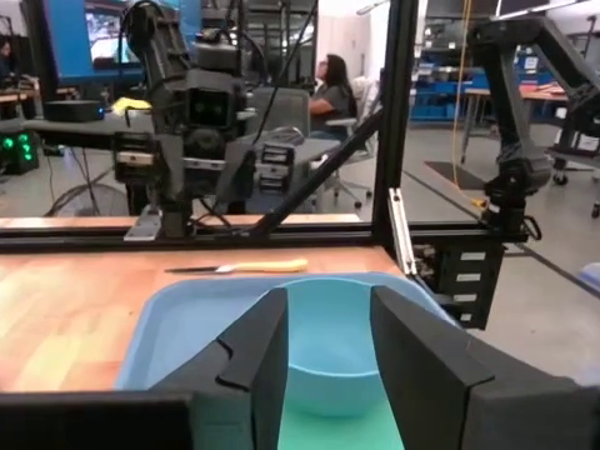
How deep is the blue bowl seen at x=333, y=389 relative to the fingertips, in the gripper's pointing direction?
Roughly 142 millimetres ahead of the tips.
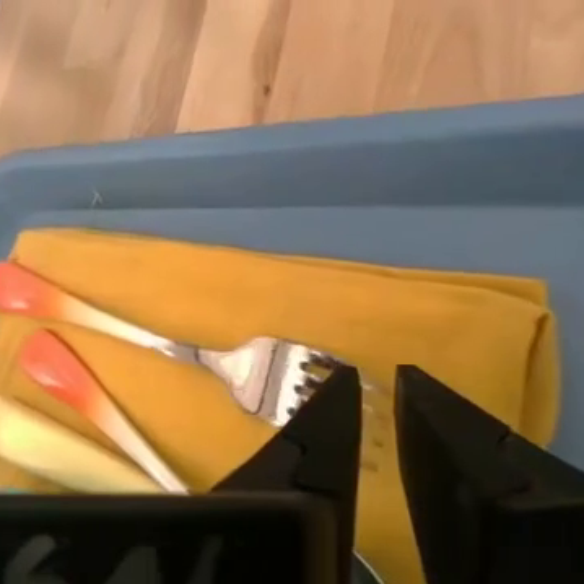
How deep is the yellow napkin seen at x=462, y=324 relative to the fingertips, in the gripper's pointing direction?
Roughly 23 millimetres ahead of the tips.
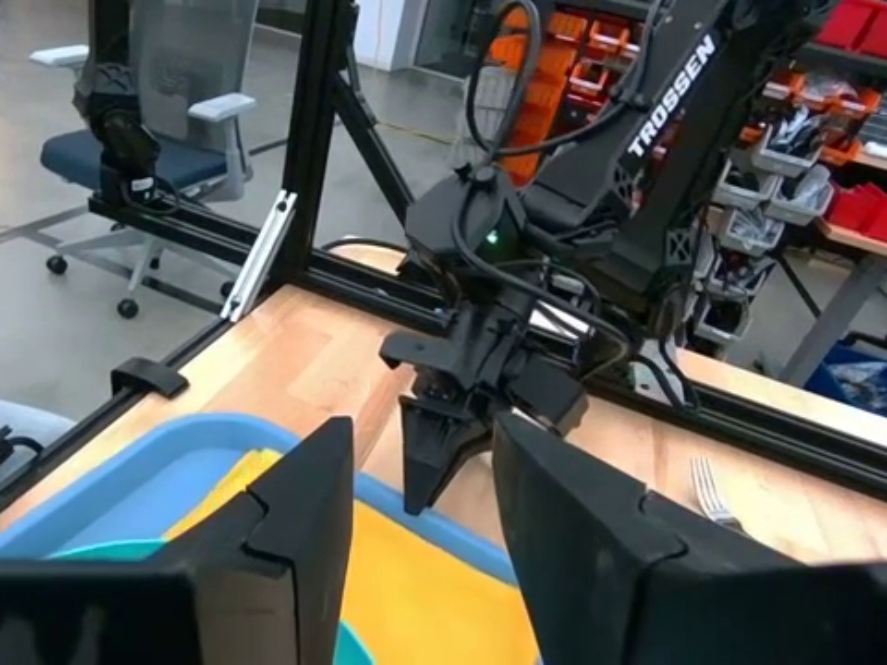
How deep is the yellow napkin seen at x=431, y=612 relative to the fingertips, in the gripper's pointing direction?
Roughly 186 millimetres ahead of the tips.
